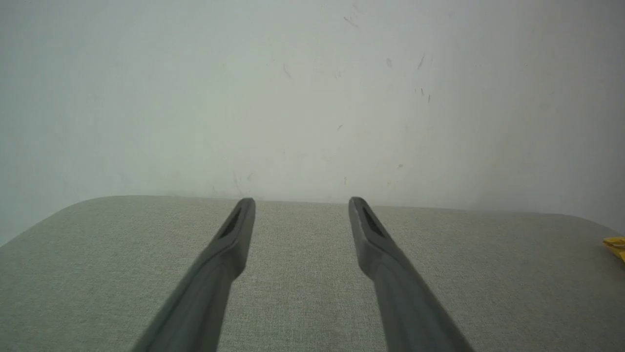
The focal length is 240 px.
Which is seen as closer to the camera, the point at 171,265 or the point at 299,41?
the point at 171,265

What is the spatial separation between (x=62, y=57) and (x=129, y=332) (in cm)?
58.5

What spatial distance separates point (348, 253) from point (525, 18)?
553mm

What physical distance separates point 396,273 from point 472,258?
32.9 cm

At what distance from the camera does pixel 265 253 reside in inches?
12.14

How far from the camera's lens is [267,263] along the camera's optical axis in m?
0.291

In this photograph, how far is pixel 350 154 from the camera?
1.832 ft

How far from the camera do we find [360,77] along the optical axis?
0.489 m

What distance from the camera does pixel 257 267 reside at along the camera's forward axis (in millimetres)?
284

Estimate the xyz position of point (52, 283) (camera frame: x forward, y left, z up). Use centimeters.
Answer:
(25.1, 28.7, -12.6)

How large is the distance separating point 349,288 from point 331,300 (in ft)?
0.087

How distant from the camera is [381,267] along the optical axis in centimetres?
7.4

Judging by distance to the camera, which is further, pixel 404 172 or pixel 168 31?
pixel 404 172

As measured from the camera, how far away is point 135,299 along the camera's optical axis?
23.7 cm

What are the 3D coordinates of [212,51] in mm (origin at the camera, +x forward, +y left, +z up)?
(471, 194, 234)

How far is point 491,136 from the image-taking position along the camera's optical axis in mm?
537

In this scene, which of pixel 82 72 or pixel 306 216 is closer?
pixel 306 216

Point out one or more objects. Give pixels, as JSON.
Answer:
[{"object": "garment", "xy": [615, 243]}]
